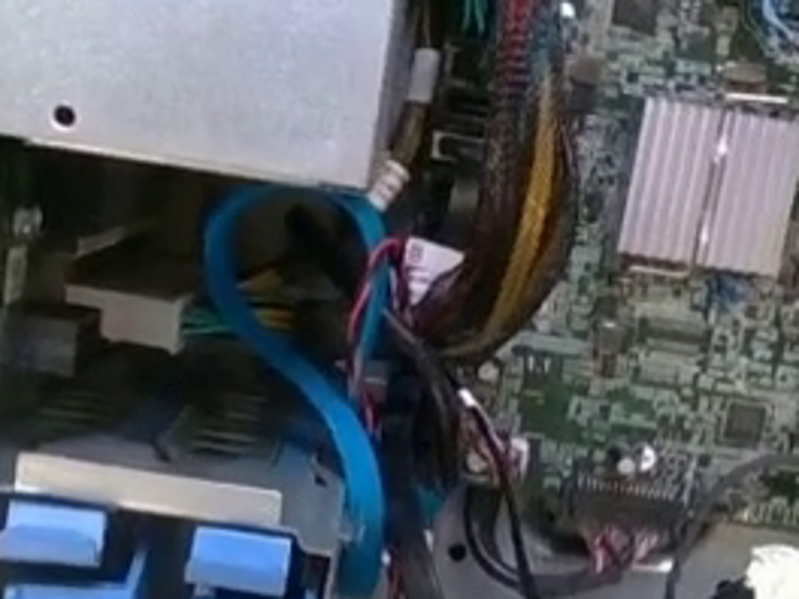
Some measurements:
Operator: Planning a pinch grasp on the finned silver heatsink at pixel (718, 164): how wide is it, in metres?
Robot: 0.041
